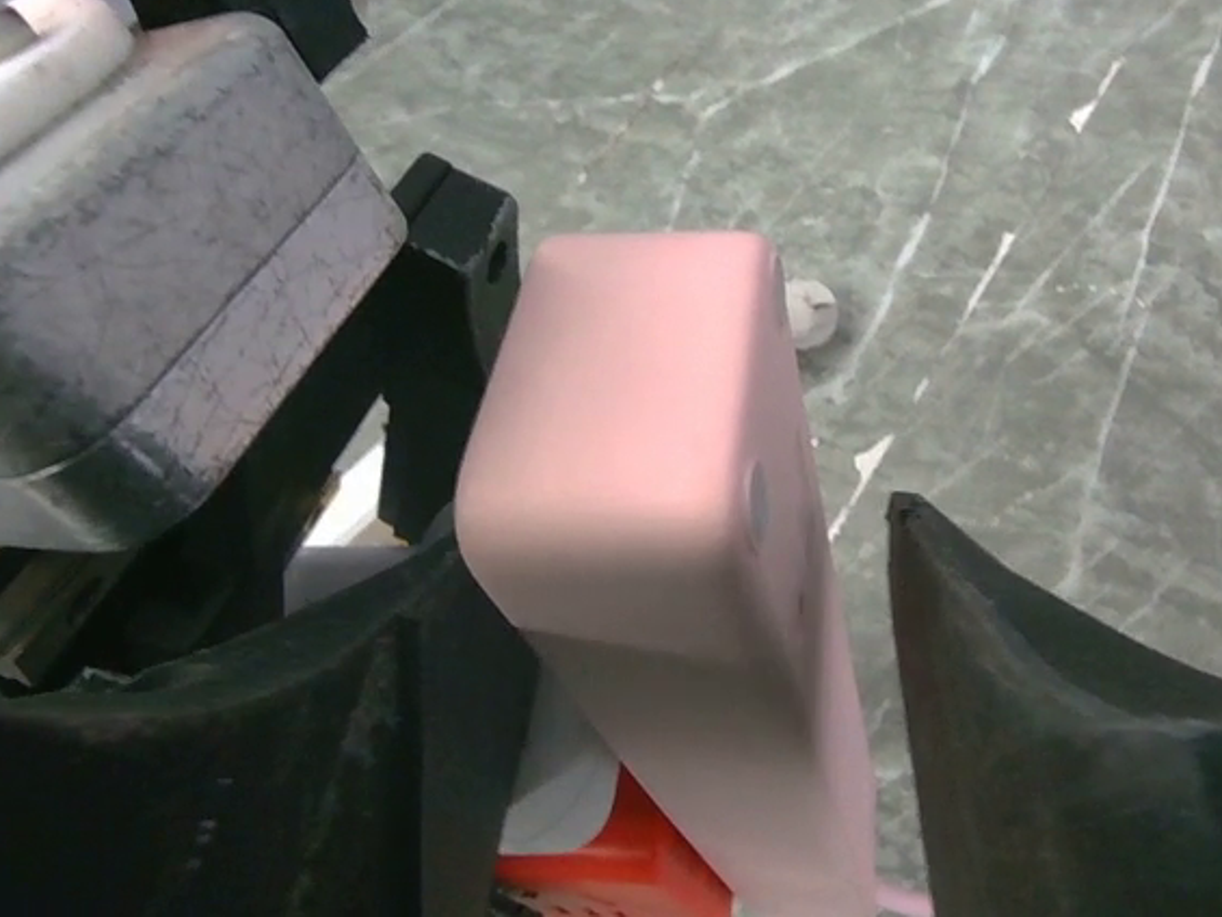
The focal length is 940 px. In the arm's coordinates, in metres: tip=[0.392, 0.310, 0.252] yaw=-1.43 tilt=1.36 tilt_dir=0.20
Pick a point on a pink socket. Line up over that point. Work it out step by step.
Pink socket: at (652, 485)
Spot straight below the gripper: (718, 511)
Gap right in the picture ≈ 0.012 m (measured parallel to the ground, though from here the point appears left of the landing spot)
Gap up in the picture ≈ -0.019 m (measured parallel to the ground, though from here the point appears above the landing spot)
Picture right, in the arm's axes = (cos(yaw), sin(yaw)) = (cos(-1.43), sin(-1.43)) = (0.140, -0.990)
Picture up, in the arm's axes = (-sin(yaw), cos(yaw)) = (0.990, 0.140)
Move = gap right × picture right + gap up × picture up = 0.012 × (0.140, -0.990) + (-0.019) × (0.990, 0.140) = (-0.017, -0.015) m
Goal = tip + move = (0.392, 0.310) + (-0.017, -0.015) = (0.375, 0.295) m
Distance to move = √((-0.017)² + (-0.015)²) = 0.023 m
Lined up to begin with (within 0.02 m)? 0.023 ≥ 0.02, so no
